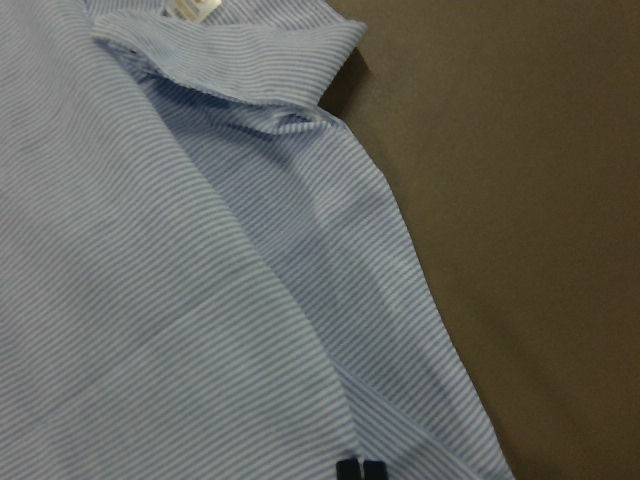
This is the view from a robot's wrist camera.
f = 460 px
What's the z-distance of the fabric at <201, 281> from the camera?
Answer: About 16.9 cm
Depth order question: does pixel <276, 426> come after pixel <597, 178> going away from the camera?
Answer: No
How far from the camera would you say pixel <8, 430> is?
Answer: About 18.3 cm
how about pixel <70, 449>, is it farther than 9.1 cm from the camera
Answer: Yes
what depth is pixel <295, 238> at
Answer: About 19.5 cm
